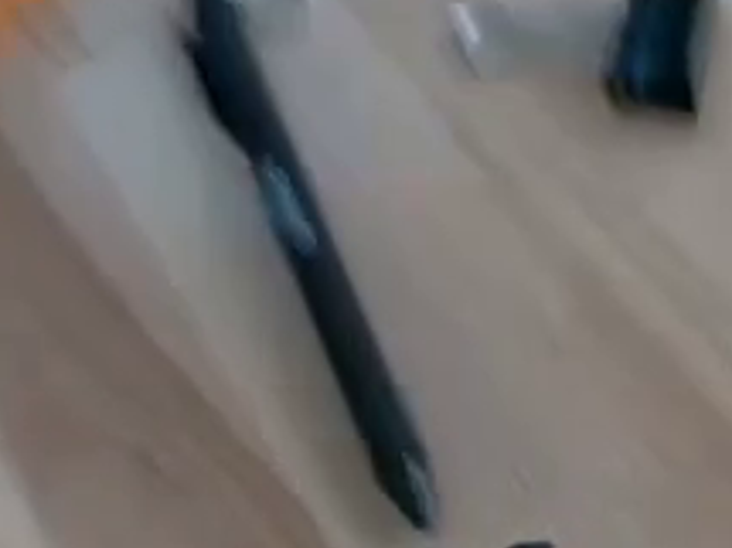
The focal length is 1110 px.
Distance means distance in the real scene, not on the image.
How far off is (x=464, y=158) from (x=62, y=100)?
94 millimetres

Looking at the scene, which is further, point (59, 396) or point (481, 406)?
point (59, 396)

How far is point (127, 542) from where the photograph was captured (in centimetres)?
21.3

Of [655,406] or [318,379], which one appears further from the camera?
[318,379]

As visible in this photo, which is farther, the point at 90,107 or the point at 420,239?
the point at 90,107

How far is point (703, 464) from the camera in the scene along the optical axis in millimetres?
191

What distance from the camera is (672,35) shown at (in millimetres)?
230

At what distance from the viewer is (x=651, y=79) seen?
22.8 centimetres

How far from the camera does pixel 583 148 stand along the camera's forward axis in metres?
0.232

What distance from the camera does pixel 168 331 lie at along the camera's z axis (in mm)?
234

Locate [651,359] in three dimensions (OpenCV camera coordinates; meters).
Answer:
(0.054, 0.016, 0.204)

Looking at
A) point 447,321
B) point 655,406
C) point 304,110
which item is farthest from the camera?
point 304,110

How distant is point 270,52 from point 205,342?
72mm

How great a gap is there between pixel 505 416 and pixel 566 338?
0.065 feet

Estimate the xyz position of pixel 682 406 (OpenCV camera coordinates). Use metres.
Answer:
(0.058, 0.024, 0.198)

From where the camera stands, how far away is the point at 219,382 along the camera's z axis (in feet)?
0.738

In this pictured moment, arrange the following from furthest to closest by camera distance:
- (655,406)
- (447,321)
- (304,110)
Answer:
(304,110) > (447,321) > (655,406)

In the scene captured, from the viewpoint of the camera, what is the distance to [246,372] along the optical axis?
225 millimetres

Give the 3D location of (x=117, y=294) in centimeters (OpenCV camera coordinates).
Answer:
(-4.9, 0.5, 24.2)

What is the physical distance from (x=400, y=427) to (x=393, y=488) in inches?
0.46

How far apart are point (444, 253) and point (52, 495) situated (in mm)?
87

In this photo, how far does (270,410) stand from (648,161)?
0.091 meters

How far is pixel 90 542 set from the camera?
21.5 centimetres
